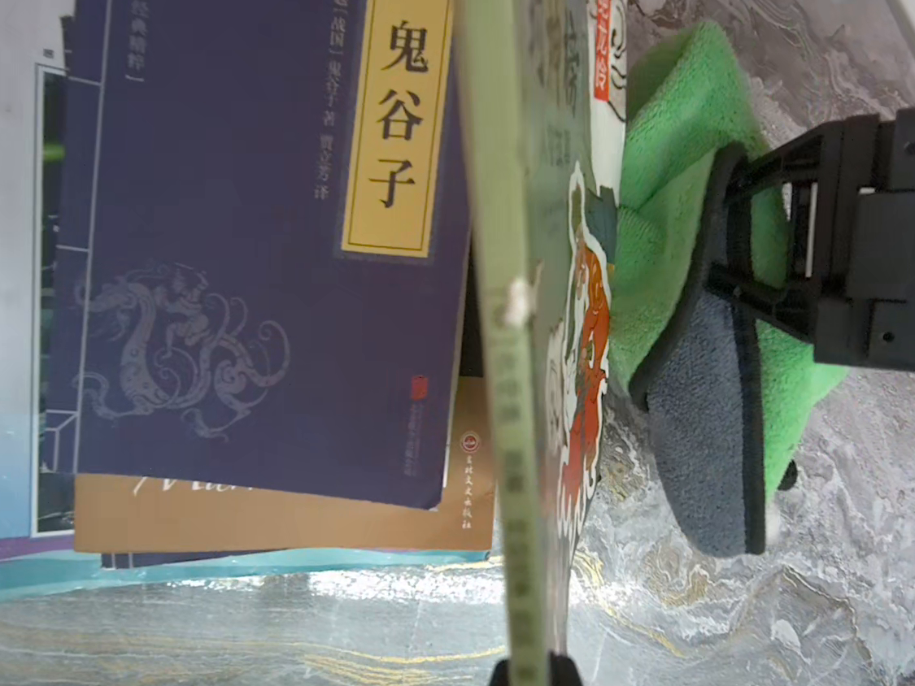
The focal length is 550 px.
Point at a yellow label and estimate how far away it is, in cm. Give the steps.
Pixel: (400, 102)
Endpoints: (355, 109), (443, 118)
Apparent span = √((443 − 355)² + (118 − 109)²) = 88 px
Actual span ≈ 2.9 cm
Distance from the camera = focal length × actual span ÷ apparent span = 550 × 2.9 ÷ 88 = 18.1 cm
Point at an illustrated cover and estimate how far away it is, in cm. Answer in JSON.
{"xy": [264, 233], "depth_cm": 18.3}
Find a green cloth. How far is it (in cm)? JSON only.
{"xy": [687, 94], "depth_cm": 20.7}
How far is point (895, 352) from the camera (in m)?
0.159
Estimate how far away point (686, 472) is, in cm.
23.5
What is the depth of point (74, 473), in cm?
19.1
